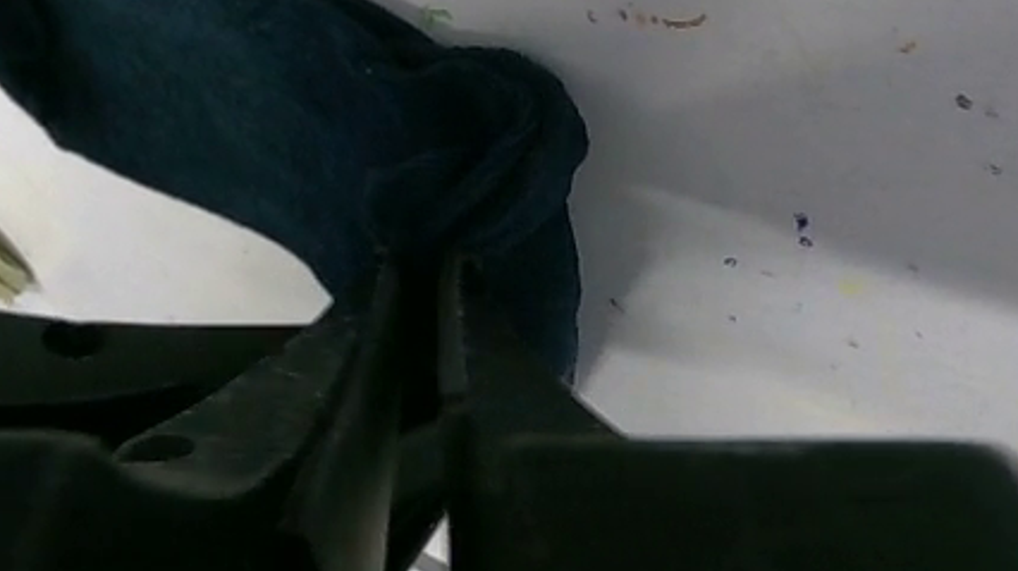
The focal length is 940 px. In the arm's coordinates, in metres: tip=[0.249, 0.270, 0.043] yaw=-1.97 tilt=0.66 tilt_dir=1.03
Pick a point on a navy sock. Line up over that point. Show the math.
Navy sock: pixel (216, 75)
Spot straight below the gripper: (457, 242)
Error right in the picture: about -0.069 m
Error up in the picture: about -0.005 m (as if seen from straight overhead; perspective puts the point's pixel above the landing spot)
Picture right, in the arm's axes = (cos(yaw), sin(yaw)) = (cos(-1.97), sin(-1.97)) = (-0.389, -0.921)
Picture up, in the arm's axes = (-sin(yaw), cos(yaw)) = (0.921, -0.389)
Move = error right * picture right + error up * picture up = -0.069 * (-0.389, -0.921) + (-0.005) * (0.921, -0.389) = (0.022, 0.065) m
New position = tip + move = (0.249, 0.270) + (0.022, 0.065) = (0.271, 0.335) m
Length of the move = sqrt(0.022^2 + 0.065^2) = 0.069 m
Lined up before moving (within 0.02 m)? 0.069 >= 0.02, so no
